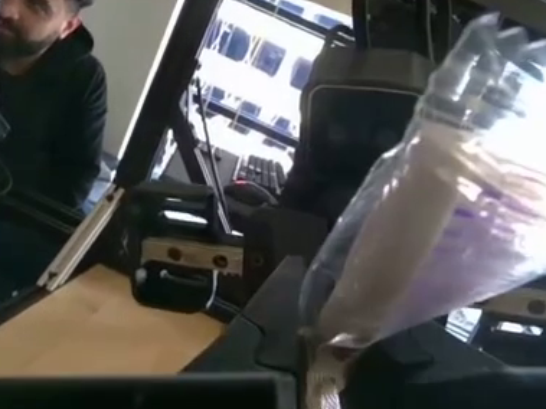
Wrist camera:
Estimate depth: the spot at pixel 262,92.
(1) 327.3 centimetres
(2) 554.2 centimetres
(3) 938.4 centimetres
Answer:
1
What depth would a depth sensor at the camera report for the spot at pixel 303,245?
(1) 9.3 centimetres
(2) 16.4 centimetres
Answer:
2
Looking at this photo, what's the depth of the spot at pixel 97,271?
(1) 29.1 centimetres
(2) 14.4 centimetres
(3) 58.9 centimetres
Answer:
3
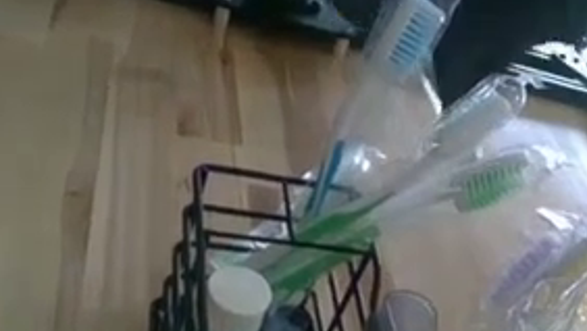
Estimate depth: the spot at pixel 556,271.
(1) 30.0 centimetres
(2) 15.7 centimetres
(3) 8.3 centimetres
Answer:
2
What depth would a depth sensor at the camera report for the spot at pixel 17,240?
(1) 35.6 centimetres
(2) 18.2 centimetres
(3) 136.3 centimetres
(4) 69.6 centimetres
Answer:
1
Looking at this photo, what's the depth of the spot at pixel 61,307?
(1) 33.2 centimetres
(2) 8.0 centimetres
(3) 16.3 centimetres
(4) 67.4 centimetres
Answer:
1
